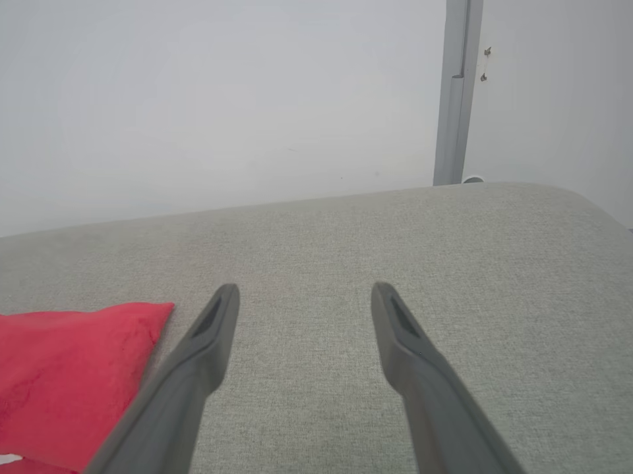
Query: From the camera, how far is the spot at (217,422)? Use m.
Result: 0.212 metres
Query: Quick one: depth of the spot at (14,95)? Use m.
Result: 0.531 metres
Query: quick q: the spot at (490,253) under 0.2 metres from the cam? Write 1 for yes and 0 for no.
Result: 0
Query: What's farther from the viewpoint: the spot at (361,199) or the spot at (31,79)?
Result: the spot at (31,79)
